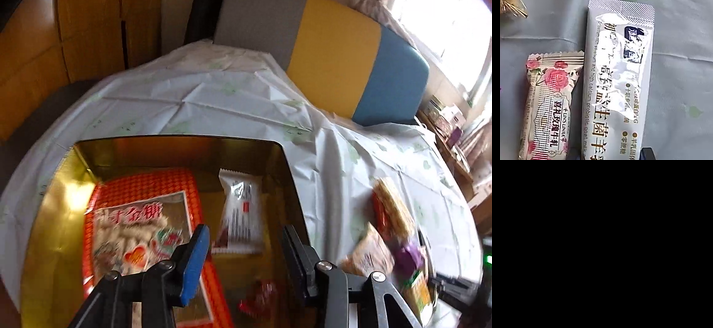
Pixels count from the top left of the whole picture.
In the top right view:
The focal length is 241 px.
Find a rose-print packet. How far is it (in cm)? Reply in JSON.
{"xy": [549, 118], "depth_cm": 11.8}
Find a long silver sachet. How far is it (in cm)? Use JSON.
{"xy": [618, 71], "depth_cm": 12.7}
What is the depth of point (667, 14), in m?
0.158
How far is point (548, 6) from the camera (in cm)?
15.9
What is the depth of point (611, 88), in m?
0.123
